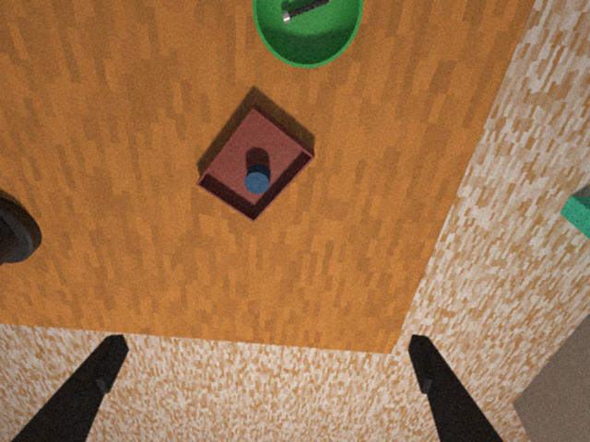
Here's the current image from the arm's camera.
distance camera the bowl located at 307,29
Measure in m.
Answer: 0.295
What depth would a depth sensor at the camera report for the tray located at 252,150? Measure in m.
Answer: 0.358
Which of the bolt located at 302,9 and the cap located at 257,179 is the camera farther from?
Answer: cap
How far is the bowl located at 307,29 away from pixel 412,18? Measure in m.
Answer: 0.089
